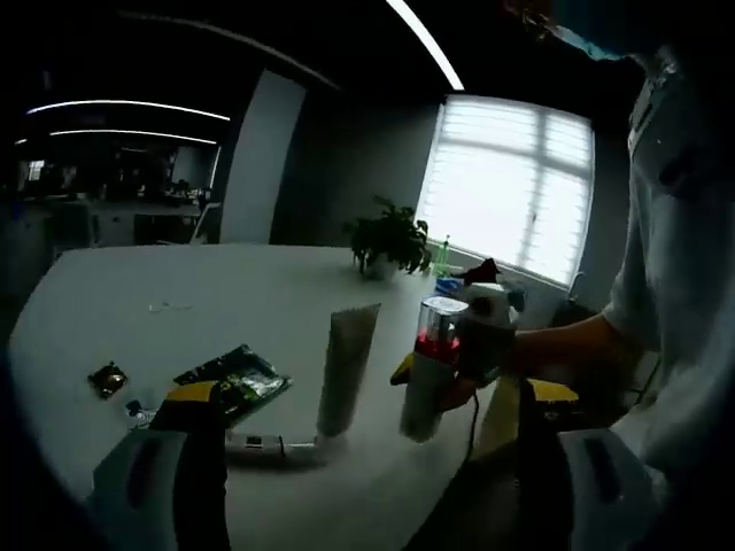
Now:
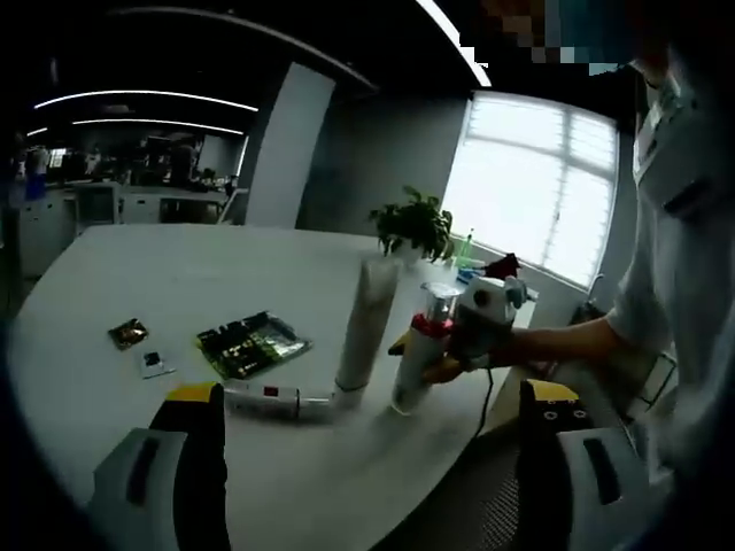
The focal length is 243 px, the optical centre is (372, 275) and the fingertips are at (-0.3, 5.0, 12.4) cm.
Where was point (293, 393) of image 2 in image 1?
[276, 440]
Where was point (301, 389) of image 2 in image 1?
[283, 436]
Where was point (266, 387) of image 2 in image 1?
[248, 437]
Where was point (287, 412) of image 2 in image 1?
[273, 458]
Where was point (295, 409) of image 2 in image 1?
[280, 454]
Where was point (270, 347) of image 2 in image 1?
[249, 388]
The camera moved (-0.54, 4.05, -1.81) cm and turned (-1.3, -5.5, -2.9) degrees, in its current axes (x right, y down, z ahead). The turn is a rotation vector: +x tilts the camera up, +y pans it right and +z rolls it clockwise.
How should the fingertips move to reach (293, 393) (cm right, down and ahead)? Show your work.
Match in image 1: (276, 440)
Lens distortion: too large to triangulate
Depth by eye ≈ 22.9 cm
Right of the camera ≈ -8.4 cm
Down from the camera ≈ 12.7 cm
Offset = (right, down, depth) - fingertips = (-8.4, 12.7, 22.9) - (-0.3, 5.0, 12.4) = (-8.1, 7.7, 10.5) cm
Between the fingers? no
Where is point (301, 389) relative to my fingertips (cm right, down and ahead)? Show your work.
Match in image 1: (283, 436)
Lens distortion: too large to triangulate
Depth by eye ≈ 23.9 cm
Right of the camera ≈ -7.8 cm
Down from the camera ≈ 12.6 cm
Offset = (right, down, depth) - fingertips = (-7.8, 12.6, 23.9) - (-0.3, 5.0, 12.4) = (-7.5, 7.6, 11.5) cm
Between the fingers? no
